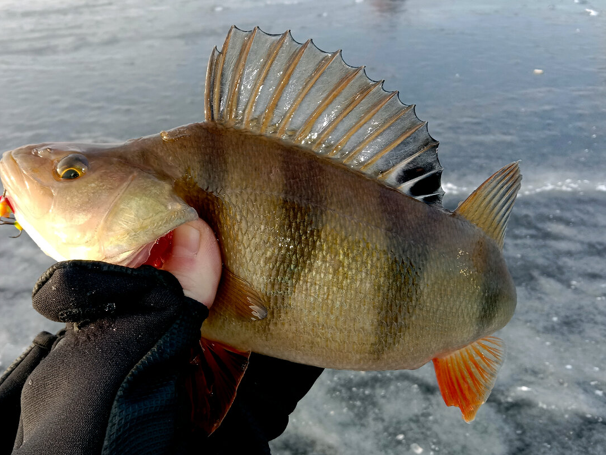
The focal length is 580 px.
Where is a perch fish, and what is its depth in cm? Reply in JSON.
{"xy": [299, 217], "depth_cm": 24.7}
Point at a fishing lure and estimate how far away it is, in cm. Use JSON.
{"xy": [5, 213], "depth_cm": 23.9}
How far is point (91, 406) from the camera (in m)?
0.199
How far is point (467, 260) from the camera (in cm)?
27.5
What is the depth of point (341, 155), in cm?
26.6
